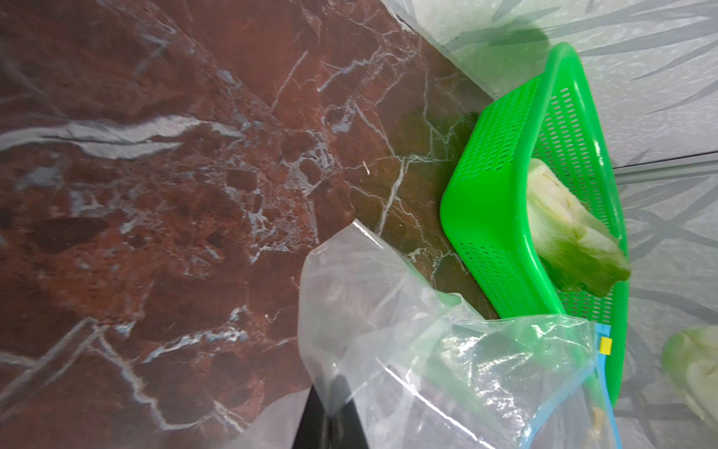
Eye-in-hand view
- farther from camera (pixel (665,1) vs pixel (113,187)): Pixel (665,1)
- camera range to pixel (383,149): 27.7 centimetres
- pixel (284,387) z distance from camera: 19.8 centimetres
- distance camera to pixel (50,123): 12.5 centimetres
- far object pixel (158,247) vs pixel (369,78): Pixel (369,78)
- dist pixel (369,78) to pixel (113,187): 21.5 centimetres
